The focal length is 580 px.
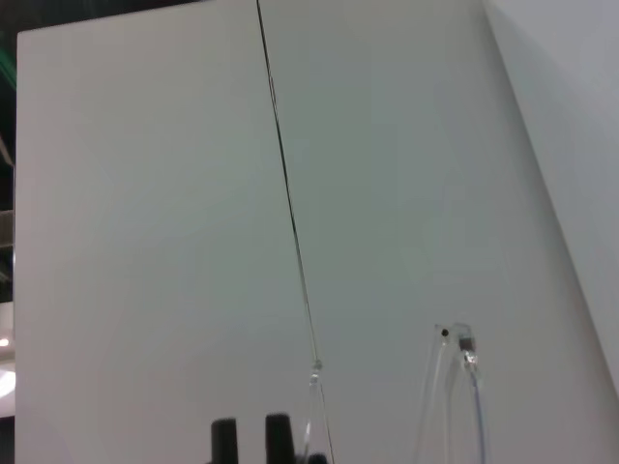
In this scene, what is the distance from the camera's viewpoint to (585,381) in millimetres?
775

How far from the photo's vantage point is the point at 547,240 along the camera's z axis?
0.833 m

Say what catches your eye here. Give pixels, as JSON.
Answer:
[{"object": "clear temples", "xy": [469, 378]}]

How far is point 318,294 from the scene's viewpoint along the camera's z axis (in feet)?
2.658

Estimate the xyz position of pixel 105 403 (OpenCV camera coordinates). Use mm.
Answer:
(-272, 220, 764)

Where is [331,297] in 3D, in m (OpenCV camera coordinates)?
(0.021, 0.088, 0.809)

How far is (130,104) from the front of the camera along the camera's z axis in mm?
902

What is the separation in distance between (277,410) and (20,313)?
372 mm

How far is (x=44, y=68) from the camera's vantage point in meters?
0.925

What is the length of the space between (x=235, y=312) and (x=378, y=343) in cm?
19.9

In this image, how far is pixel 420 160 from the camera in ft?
2.860

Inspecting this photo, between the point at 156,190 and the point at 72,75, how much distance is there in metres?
0.242

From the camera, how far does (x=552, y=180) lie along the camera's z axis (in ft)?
2.655

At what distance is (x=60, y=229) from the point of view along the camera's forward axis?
83.8 cm

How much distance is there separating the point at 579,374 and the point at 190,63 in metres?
0.724
